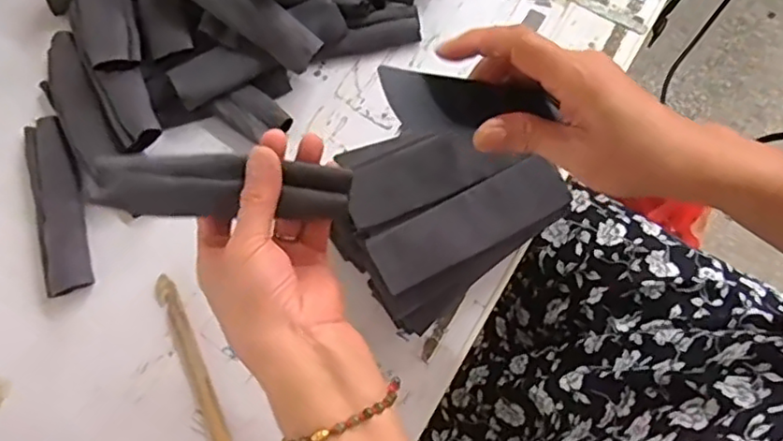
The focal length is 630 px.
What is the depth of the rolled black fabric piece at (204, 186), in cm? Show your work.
Opposite edges: (91, 186), (351, 186)
Actual span ≈ 15.2 cm
Span in pixels = 351 - 91 = 260 px
Depth = focal length * actual span / span in pixels = 630 * 15.2 / 260 = 36.8 cm
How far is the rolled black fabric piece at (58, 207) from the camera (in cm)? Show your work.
Opposite edges: (44, 117), (71, 293)
Actual span ≈ 14.5 cm
Span in pixels = sqrt((71 - 44)^2 + (293 - 117)^2) = 178 px
Depth = focal length * actual span / span in pixels = 630 * 14.5 / 178 = 51.3 cm
